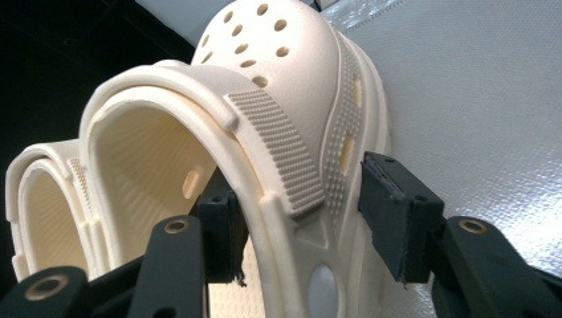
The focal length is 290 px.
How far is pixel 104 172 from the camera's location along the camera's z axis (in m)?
0.111

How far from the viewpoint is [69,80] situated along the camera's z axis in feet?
1.744

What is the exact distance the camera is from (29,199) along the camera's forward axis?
6.44 inches

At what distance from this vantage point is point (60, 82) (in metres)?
0.524

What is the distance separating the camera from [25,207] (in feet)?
0.538

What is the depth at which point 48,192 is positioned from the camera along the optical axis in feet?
0.551

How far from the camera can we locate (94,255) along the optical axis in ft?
0.392

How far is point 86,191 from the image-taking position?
12.2 centimetres
